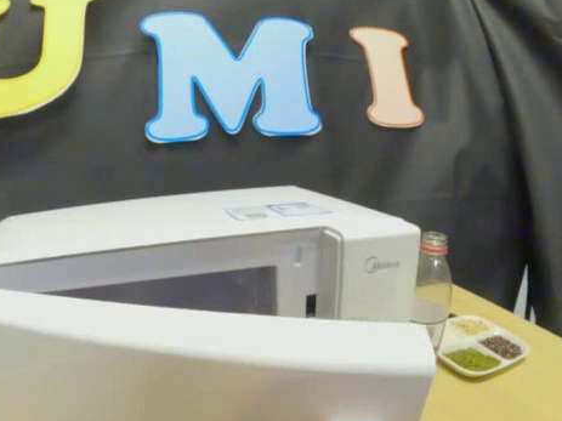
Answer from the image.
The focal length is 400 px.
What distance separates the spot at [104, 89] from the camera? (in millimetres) 649 mm
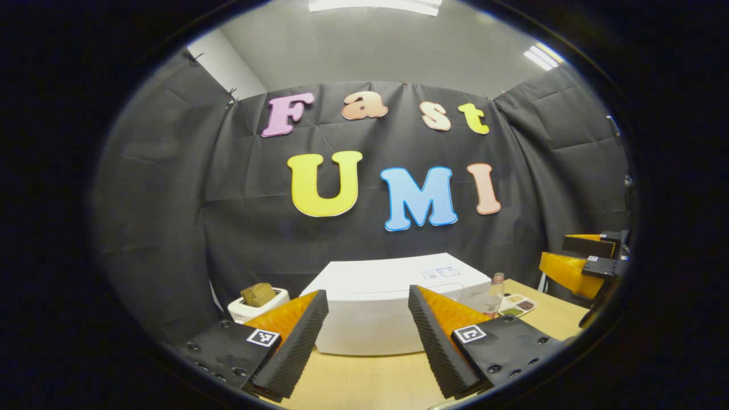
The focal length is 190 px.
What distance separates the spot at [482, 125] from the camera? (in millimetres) 952 mm
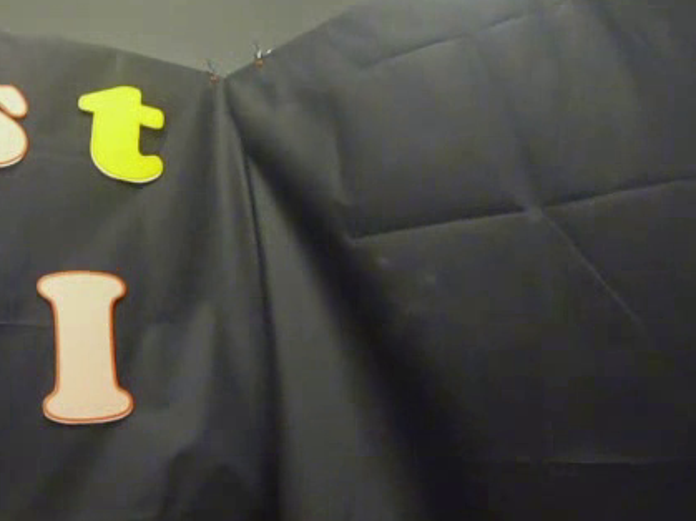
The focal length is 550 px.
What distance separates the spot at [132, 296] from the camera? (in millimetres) 915 mm
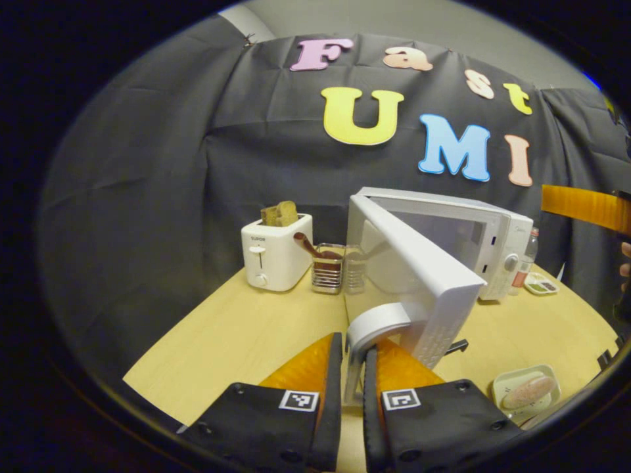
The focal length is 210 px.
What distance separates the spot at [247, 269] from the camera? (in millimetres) 504 mm
